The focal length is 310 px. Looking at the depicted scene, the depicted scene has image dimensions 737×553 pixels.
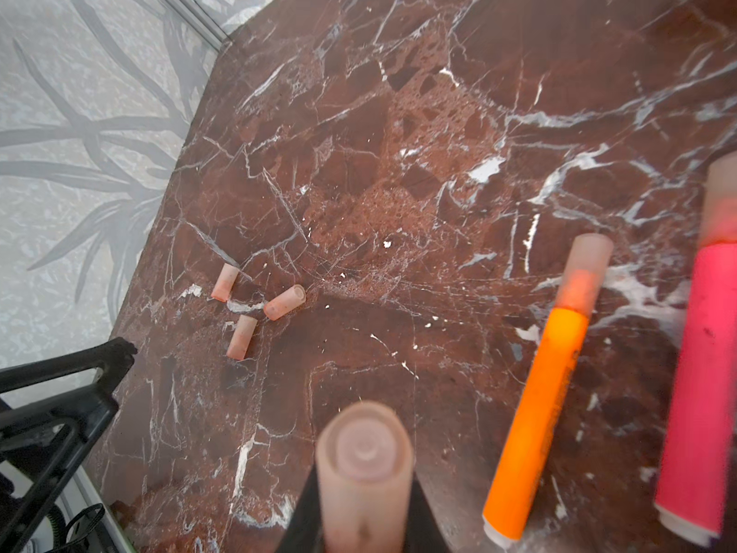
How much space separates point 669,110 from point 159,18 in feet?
2.527

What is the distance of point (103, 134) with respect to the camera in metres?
0.512

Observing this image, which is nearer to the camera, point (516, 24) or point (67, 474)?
point (67, 474)

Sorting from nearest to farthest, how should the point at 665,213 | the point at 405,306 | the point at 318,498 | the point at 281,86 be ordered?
the point at 318,498 → the point at 665,213 → the point at 405,306 → the point at 281,86

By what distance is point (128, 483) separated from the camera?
322 mm

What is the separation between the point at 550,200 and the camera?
0.572ft

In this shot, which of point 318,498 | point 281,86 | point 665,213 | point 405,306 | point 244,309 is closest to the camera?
point 318,498

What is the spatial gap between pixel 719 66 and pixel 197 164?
553 mm

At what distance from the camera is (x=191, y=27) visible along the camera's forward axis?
607 mm

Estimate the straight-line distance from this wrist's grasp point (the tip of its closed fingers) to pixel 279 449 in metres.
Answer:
0.159

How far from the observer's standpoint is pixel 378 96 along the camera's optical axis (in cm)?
28.5

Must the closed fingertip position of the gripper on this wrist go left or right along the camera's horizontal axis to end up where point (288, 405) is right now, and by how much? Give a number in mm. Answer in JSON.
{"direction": "left", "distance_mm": 56}

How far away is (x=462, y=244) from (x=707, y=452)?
0.127 meters

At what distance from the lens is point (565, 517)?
0.132 m

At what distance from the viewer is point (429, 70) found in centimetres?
25.8

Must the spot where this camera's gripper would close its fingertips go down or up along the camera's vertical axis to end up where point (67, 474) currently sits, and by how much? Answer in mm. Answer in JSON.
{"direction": "down", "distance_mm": 40}

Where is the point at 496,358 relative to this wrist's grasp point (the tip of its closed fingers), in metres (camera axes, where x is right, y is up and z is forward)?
(0.071, 0.011, 0.071)

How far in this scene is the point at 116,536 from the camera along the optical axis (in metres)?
0.305

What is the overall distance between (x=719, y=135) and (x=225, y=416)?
1.156ft

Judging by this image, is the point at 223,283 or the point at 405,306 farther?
the point at 223,283

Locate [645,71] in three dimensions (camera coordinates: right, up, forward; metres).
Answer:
(0.144, 0.100, 0.168)

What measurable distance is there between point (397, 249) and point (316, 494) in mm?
167

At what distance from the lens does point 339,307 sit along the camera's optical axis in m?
0.234

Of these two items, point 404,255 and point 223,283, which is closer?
point 404,255

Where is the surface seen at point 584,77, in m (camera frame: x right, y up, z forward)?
(0.124, 0.107, 0.185)

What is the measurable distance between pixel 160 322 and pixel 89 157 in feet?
1.062

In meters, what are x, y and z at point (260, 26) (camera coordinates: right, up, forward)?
(-0.181, 0.390, 0.514)
